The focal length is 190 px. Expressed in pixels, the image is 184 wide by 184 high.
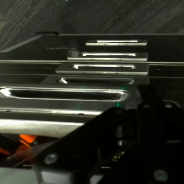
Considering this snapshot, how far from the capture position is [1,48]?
1.144 metres

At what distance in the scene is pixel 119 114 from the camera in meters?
0.115

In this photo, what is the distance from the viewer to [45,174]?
0.081 metres

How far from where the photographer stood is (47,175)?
0.080m
